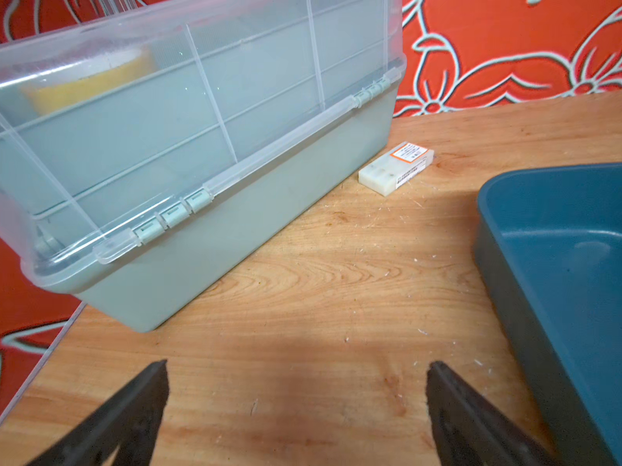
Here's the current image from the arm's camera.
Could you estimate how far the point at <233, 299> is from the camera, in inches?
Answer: 10.2 inches.
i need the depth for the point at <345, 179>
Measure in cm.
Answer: 36.8 centimeters.
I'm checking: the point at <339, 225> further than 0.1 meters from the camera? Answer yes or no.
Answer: Yes.
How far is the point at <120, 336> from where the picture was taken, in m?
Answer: 0.246 meters.
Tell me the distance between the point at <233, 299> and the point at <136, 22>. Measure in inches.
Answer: 8.4 inches.
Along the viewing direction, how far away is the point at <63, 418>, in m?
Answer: 0.205 meters.
